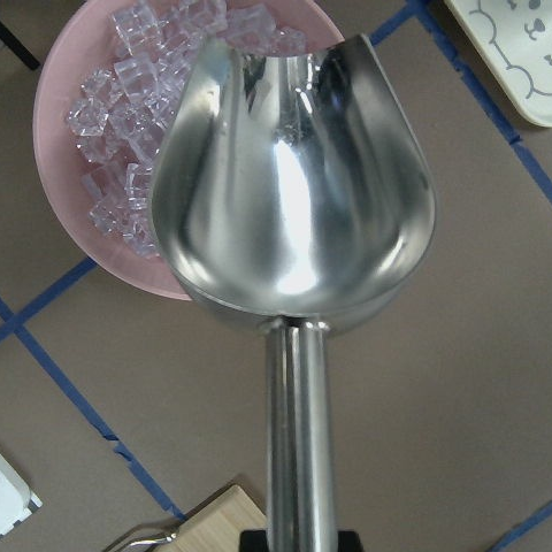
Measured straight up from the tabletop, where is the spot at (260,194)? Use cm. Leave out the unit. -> 26.6
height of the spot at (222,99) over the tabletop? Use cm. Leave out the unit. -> 25.8
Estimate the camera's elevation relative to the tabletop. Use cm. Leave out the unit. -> 41.6
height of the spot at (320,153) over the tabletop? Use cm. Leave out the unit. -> 26.2
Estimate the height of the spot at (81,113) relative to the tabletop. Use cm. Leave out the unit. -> 7.6
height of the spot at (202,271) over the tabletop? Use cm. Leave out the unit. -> 27.3
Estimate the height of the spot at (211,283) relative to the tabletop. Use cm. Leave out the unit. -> 27.5
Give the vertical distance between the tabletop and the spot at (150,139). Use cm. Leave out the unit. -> 6.2
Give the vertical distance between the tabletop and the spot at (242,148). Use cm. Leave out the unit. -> 26.1
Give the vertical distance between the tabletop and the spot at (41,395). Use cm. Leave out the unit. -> 0.0
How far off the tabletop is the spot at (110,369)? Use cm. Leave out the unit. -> 0.0
